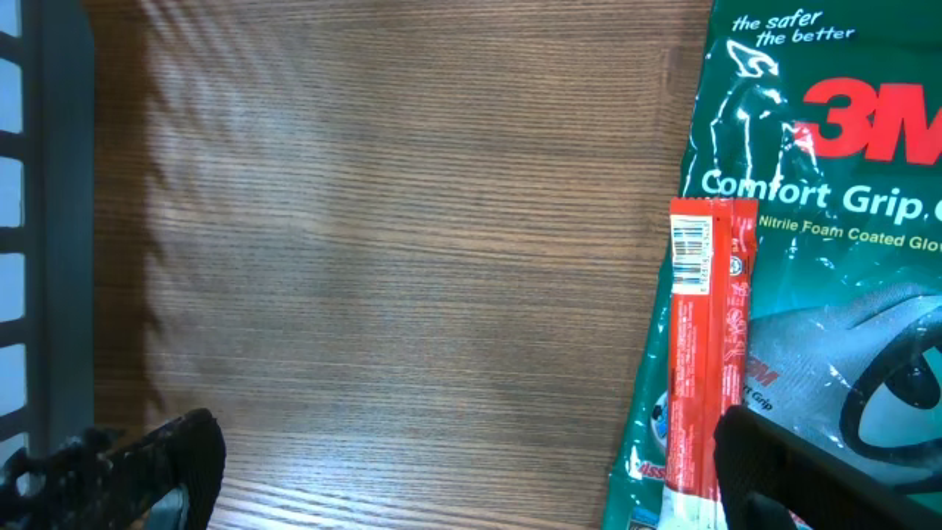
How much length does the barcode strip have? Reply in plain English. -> The real-world length of the barcode strip comes to approximately 1.2 inches.
